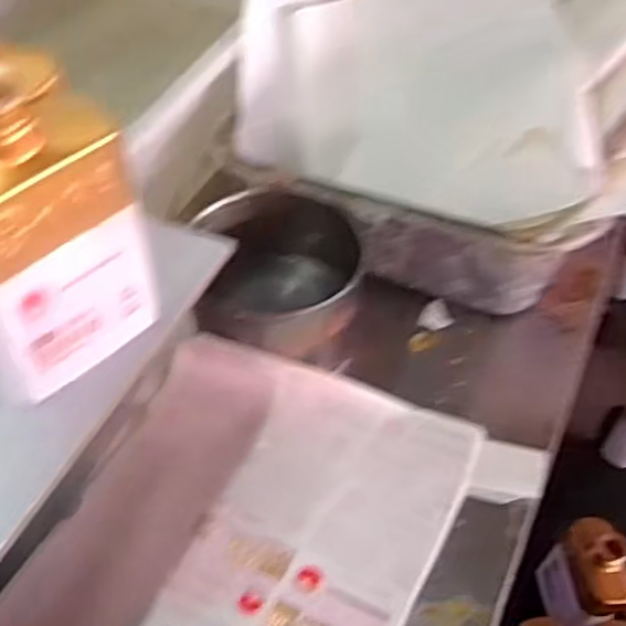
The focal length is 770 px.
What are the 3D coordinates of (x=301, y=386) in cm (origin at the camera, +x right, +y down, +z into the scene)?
(-1.1, 5.9, 58.4)

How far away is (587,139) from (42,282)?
15.19 inches

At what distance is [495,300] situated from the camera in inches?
24.63

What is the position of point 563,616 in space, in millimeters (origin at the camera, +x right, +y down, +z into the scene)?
(304, 375, 931)

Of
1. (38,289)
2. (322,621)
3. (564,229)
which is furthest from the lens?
(564,229)

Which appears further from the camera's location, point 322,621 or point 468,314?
point 468,314

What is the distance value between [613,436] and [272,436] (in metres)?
0.755

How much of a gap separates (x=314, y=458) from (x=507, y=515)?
137 mm

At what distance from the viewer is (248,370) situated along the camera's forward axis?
58.4 cm

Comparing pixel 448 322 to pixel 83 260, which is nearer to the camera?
pixel 83 260

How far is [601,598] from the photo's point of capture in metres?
0.895

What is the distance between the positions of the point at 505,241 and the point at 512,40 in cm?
20.9

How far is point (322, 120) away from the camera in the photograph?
0.729 m

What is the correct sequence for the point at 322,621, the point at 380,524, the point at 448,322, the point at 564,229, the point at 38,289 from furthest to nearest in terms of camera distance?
the point at 448,322 → the point at 564,229 → the point at 380,524 → the point at 322,621 → the point at 38,289

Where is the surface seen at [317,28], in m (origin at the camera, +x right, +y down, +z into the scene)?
(-0.002, -0.246, 0.753)

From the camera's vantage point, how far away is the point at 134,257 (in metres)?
0.445

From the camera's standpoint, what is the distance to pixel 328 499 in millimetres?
528

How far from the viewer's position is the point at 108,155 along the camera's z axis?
15.72 inches

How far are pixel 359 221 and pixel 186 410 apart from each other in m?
0.190

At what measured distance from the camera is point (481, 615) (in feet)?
1.551

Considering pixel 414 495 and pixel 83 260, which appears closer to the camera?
pixel 83 260

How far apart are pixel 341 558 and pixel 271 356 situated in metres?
0.165

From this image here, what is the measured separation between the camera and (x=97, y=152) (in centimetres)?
39.1
